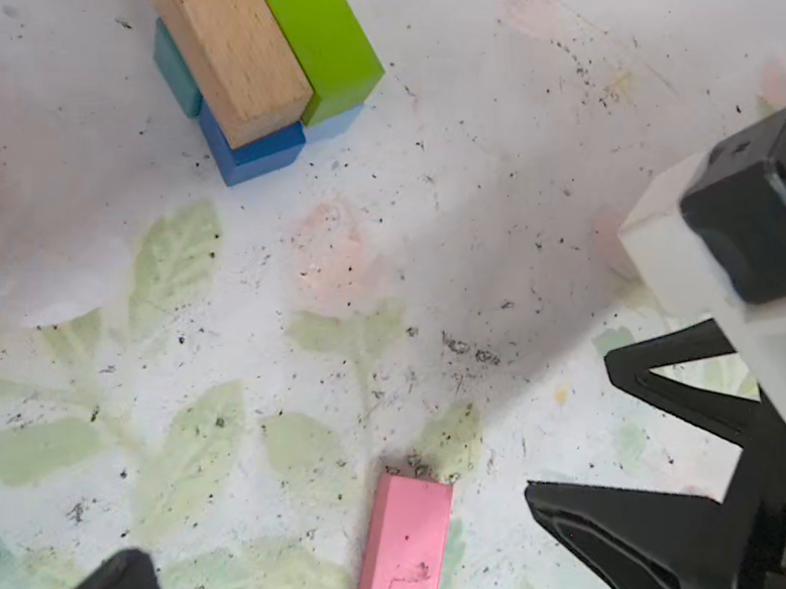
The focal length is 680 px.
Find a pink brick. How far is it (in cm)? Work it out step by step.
Position in the image: (413, 505)
Edge pixels: (364, 562), (439, 574)
Size in the image = sqrt((439 - 364)^2 + (574 - 562)^2) = 76 px
Actual size: about 3.1 cm
Depth = focal length * actual size / size in the image = 680 * 3.1 / 76 = 27.7 cm
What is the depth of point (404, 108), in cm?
33.5
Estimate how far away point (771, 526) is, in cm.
17.0
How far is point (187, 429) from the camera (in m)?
0.260
